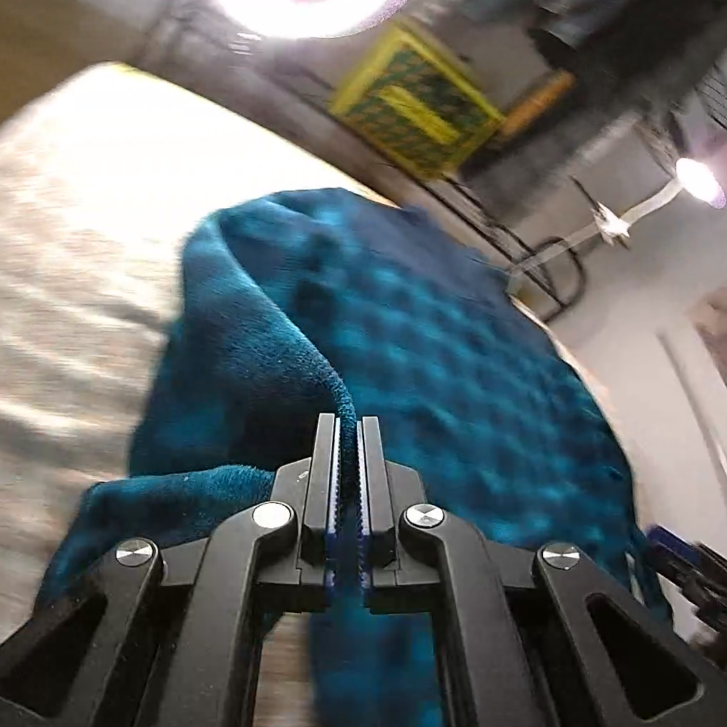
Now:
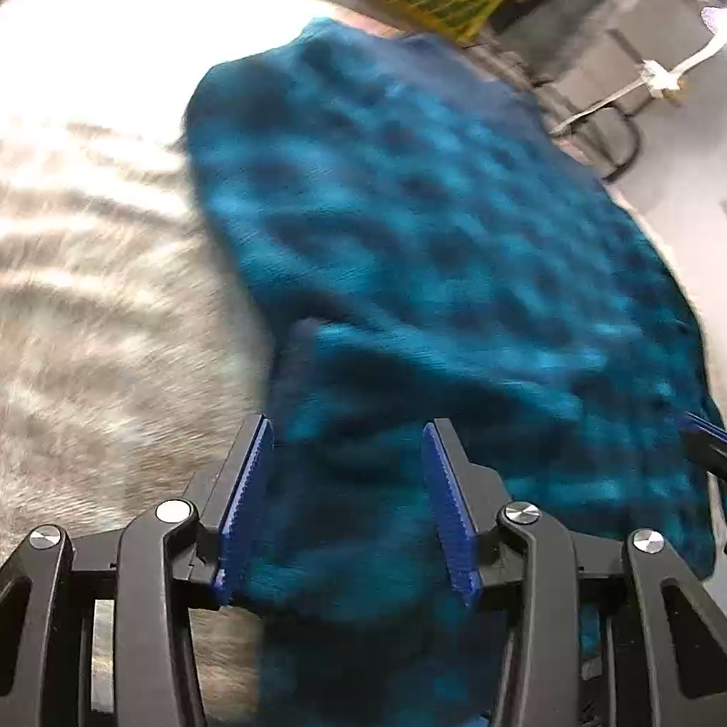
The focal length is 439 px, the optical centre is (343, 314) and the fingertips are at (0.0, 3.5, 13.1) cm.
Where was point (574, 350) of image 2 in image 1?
[523, 518]
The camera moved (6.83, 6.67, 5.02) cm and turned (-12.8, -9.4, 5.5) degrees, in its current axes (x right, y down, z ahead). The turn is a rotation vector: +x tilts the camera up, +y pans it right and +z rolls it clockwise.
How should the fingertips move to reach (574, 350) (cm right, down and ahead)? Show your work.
Match in image 1: (523, 518)
Lens distortion: too large to triangulate
Estimated depth ≈ 31.7 cm
Right of the camera ≈ 18.6 cm
Down from the camera ≈ 2.9 cm
From the fingertips = (right, down, depth) − fingertips = (18.6, 2.9, 31.7) − (0.0, 3.5, 13.1) = (18.6, -0.6, 18.6) cm
Between the fingers? no
